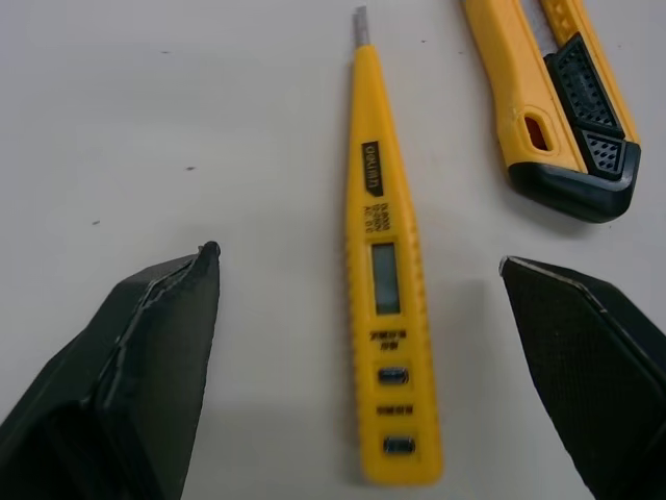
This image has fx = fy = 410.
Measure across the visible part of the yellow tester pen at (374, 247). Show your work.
True size ≈ 1.8 cm
Edges: (347, 250), (418, 243)
Size in pixels = sqrt((418 - 347)^2 + (250 - 243)^2) = 71 px
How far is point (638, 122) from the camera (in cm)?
13.0
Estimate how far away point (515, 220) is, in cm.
11.8
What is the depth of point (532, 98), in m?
0.116
